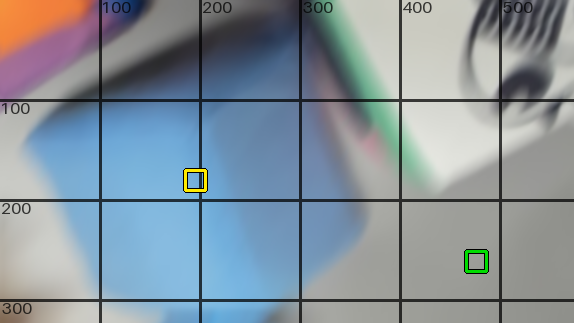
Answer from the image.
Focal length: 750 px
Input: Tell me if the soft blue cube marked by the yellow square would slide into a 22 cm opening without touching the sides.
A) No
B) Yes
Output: B
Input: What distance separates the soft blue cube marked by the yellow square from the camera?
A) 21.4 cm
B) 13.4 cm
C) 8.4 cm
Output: A
